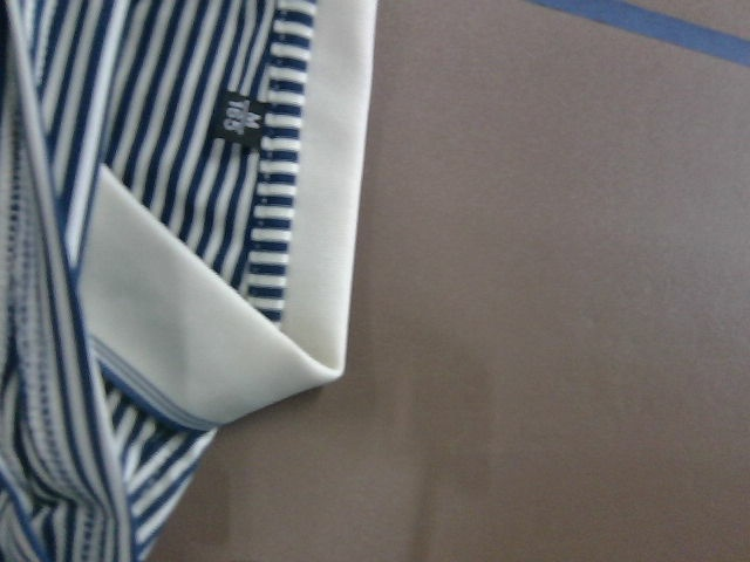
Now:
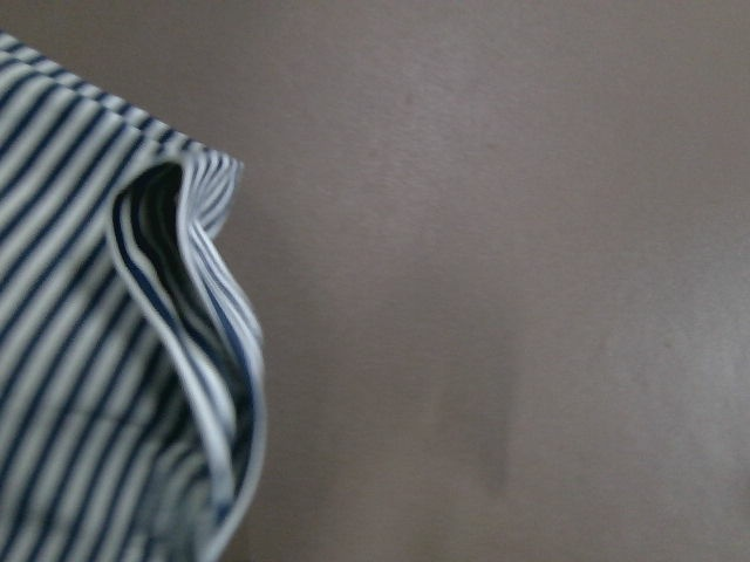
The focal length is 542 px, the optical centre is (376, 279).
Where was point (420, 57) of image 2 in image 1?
out of view
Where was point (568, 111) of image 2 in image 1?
out of view
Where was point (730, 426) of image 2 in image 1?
out of view
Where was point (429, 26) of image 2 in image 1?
out of view
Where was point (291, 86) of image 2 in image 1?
out of view
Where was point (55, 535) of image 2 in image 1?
out of view
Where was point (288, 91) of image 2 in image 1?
out of view
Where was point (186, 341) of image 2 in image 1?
out of view
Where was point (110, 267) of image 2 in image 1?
out of view
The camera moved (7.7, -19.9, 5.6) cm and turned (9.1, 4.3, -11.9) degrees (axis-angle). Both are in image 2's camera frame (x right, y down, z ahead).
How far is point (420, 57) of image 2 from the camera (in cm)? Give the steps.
Match in image 1: out of view, so can't triangulate
Depth by eye ≈ 18.8 cm
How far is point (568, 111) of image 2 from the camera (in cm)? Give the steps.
Match in image 1: out of view, so can't triangulate
Depth by eye ≈ 20.8 cm
